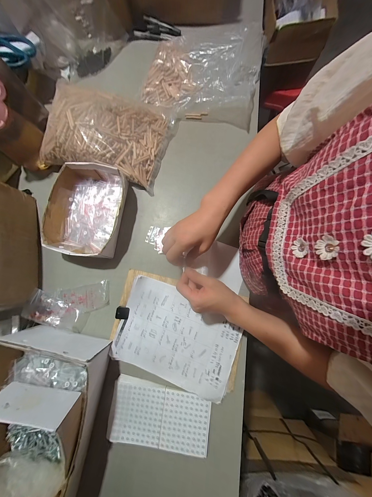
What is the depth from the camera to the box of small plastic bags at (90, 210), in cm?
44.6
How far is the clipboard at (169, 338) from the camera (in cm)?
41.4
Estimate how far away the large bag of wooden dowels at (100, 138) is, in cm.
47.1
